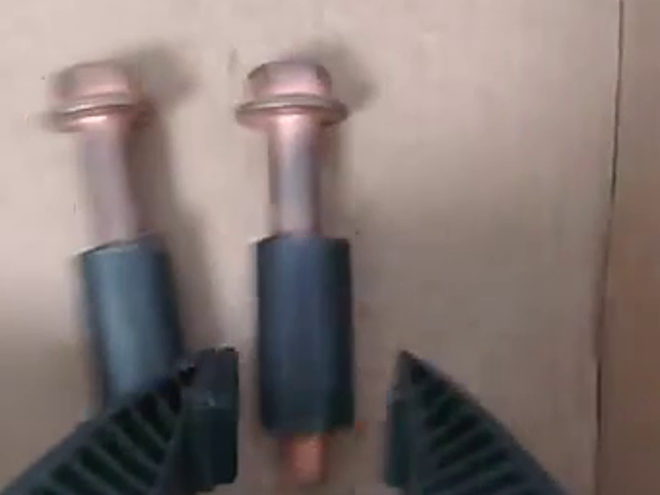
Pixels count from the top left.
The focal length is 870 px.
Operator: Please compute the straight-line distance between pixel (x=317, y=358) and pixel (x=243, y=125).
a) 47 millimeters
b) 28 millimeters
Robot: a) 47 millimeters
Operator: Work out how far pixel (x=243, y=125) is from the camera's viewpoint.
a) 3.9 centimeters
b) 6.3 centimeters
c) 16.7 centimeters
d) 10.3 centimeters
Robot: c) 16.7 centimeters
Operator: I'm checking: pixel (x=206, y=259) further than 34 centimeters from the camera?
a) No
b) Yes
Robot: a) No
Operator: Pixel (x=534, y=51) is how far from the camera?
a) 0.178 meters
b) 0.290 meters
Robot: a) 0.178 meters
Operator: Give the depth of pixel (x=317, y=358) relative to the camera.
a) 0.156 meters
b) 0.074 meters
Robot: a) 0.156 meters
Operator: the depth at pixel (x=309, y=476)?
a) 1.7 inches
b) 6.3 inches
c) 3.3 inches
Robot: b) 6.3 inches
